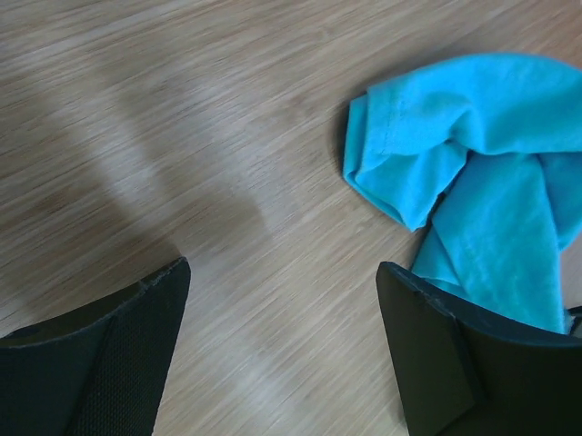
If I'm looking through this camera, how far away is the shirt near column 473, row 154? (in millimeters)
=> 238 mm
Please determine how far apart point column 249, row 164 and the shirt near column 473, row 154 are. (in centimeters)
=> 16.3 cm
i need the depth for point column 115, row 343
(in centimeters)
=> 8.4 cm
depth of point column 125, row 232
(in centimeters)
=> 13.4 cm
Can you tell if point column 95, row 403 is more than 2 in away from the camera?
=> yes
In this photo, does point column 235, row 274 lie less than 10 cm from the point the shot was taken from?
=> no
